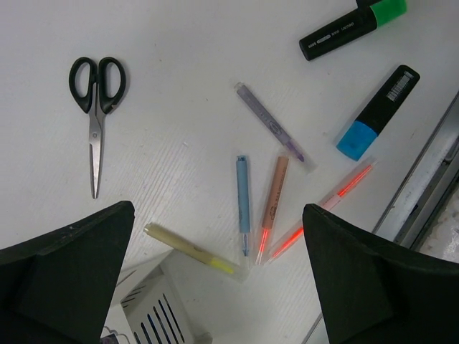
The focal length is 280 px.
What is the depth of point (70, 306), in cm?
9.2
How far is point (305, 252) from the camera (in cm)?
29.4
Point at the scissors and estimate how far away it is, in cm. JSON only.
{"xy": [96, 109], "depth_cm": 31.0}
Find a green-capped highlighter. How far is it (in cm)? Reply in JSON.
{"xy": [371, 13], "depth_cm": 27.0}
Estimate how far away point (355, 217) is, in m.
0.289
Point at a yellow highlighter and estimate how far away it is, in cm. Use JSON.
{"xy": [153, 229], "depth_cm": 30.2}
